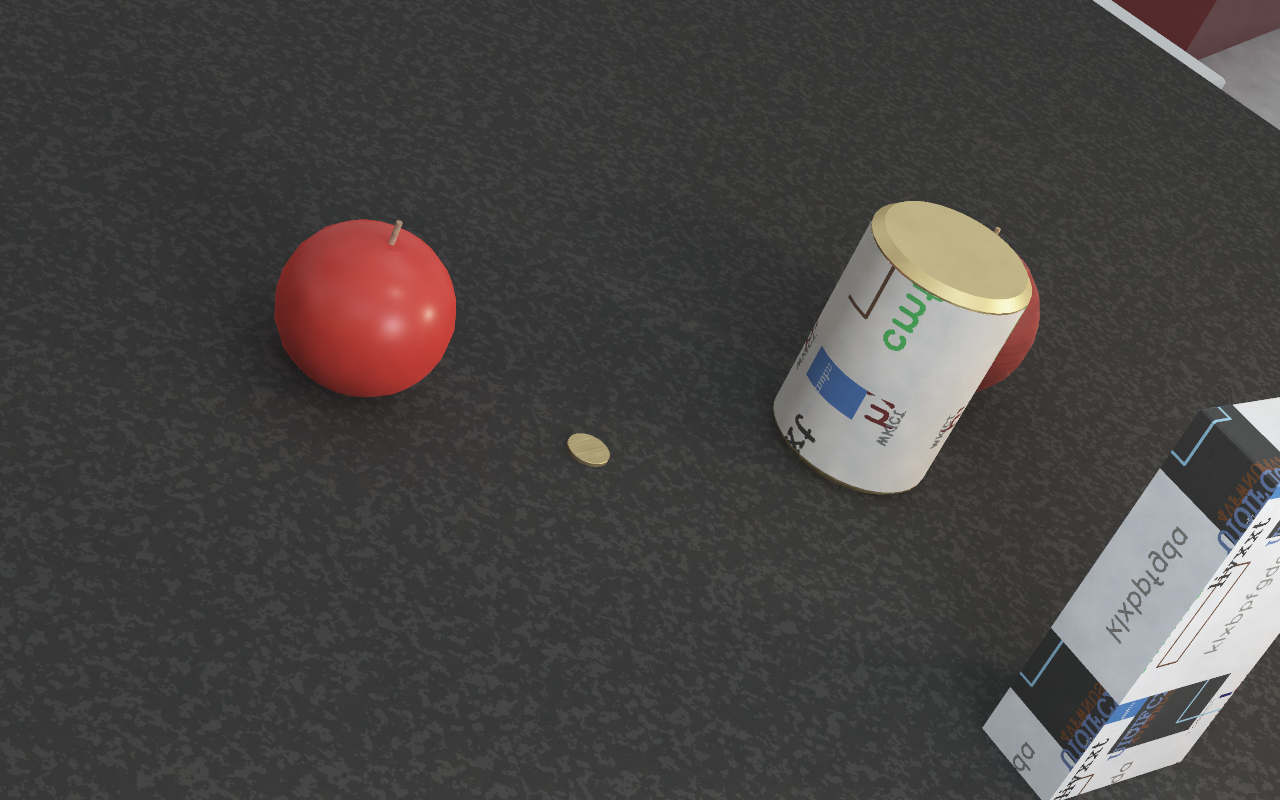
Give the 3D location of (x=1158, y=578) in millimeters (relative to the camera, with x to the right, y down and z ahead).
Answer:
(186, 64, 801)

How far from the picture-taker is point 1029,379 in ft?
3.608

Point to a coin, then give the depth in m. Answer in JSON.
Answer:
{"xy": [588, 450], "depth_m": 0.912}

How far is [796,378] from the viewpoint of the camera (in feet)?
3.168

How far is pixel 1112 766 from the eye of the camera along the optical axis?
86.3 centimetres

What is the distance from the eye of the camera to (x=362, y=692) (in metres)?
0.761

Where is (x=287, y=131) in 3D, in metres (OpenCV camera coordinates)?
(-0.160, -0.122, 1.015)

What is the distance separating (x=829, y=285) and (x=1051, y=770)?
323mm

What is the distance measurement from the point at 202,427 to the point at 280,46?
29.7 cm

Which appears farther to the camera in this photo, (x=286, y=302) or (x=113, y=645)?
(x=286, y=302)

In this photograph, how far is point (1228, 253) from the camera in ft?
4.274

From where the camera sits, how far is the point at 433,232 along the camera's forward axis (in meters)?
0.997

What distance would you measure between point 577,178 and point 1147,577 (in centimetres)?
39.0

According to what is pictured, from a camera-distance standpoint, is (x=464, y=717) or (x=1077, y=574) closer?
(x=464, y=717)

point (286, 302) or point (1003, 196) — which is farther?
point (1003, 196)

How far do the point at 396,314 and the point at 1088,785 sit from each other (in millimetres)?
322

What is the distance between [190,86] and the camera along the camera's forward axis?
1.013m

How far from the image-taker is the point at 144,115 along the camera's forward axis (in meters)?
0.981
